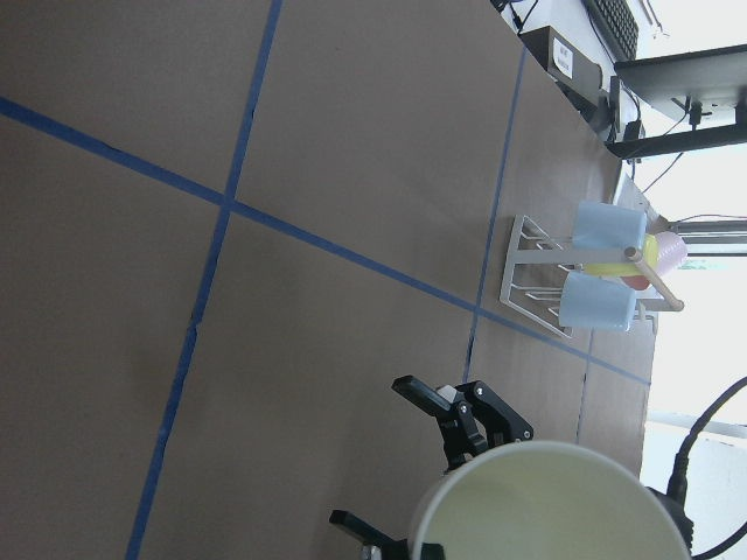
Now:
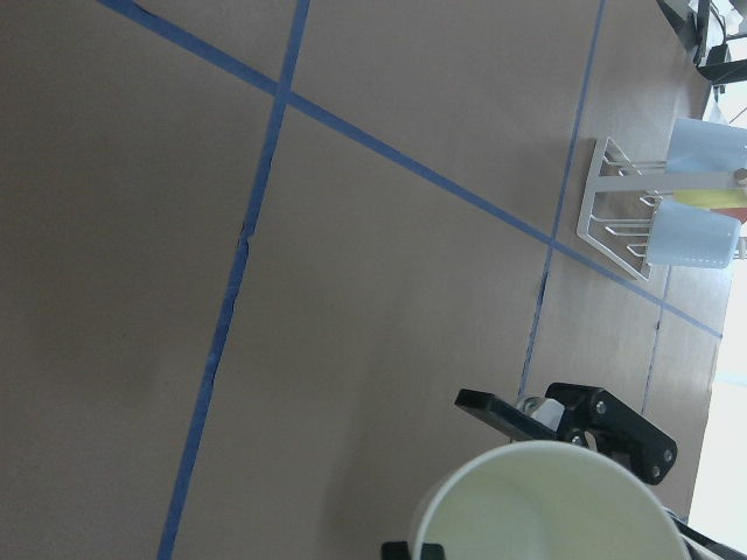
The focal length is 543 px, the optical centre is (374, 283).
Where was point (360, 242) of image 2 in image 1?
[297, 322]
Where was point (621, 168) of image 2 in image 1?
[539, 241]
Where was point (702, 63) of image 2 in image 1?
[618, 139]
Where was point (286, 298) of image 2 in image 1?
[230, 375]
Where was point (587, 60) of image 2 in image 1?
[502, 150]
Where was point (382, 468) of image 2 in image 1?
[321, 524]
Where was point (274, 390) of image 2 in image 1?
[220, 457]
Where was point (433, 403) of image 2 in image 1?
[368, 461]
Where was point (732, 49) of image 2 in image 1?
[646, 124]
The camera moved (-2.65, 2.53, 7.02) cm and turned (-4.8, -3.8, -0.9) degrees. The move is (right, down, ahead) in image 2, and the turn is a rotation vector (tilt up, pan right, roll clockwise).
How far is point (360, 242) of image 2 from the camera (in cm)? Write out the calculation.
Match in image 1: (297, 322)
Lens distortion: small
Without the rotation = (297, 322) rotated by (4.8, 3.8, 0.9) degrees = (333, 275)
Shift in y = 275 − 242 = 33 px
Pixels from centre = 275 − 283 = -8 px
Depth = (focal length × move down − pixels from centre × move ahead) ÷ shift = (543 × 2.53 − (-8) × 7.02) ÷ 33 = (1373.79 − (-56.16)) ÷ 33 = 1429.95 ÷ 33 = 43.3 cm
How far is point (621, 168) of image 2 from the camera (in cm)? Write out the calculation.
Match in image 1: (539, 241)
Lens distortion: small
Without the rotation = (539, 241) rotated by (4.8, 3.8, 0.9) degrees = (582, 196)
Shift in x = 582 − 621 = -39 px
Pixels from centre = 582 − 374 = 208 px
Depth = (focal length × move right − pixels from centre × move ahead) ÷ shift = (543 × (-2.65) − 208 × 7.02) ÷ (-39) = (-1438.95 − 1460.16) ÷ (-39) = -2899.11 ÷ (-39) = 74.3 cm
